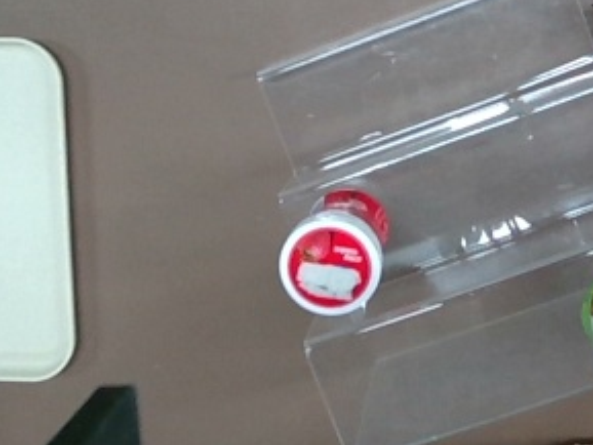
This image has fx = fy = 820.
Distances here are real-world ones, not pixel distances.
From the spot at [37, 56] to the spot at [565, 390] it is 0.428 m.
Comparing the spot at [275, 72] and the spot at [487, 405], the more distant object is the spot at [275, 72].
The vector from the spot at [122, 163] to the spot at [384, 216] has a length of 0.224 m.
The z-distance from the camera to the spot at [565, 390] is 0.489 m.
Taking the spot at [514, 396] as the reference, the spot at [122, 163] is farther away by 0.123 m.
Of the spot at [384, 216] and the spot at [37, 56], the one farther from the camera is the spot at [37, 56].
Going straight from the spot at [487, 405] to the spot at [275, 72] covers 0.266 m.
